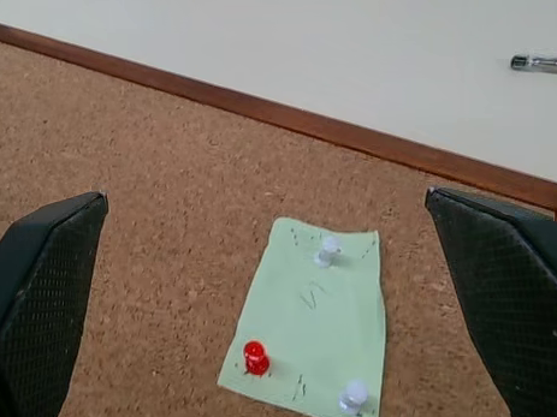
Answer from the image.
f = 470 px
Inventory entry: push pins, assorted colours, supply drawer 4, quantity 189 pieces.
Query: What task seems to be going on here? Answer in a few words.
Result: Pinning or unpinning a note on a corkboard
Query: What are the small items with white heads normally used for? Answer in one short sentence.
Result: They are normally used to fasten paper to a soft board.
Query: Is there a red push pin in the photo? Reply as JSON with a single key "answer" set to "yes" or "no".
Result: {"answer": "yes"}
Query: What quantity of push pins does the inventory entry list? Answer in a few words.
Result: 189 pieces
Query: Grasp planning: width of the green note at pixel 309,325? Answer in centimetres.
Result: 4.9
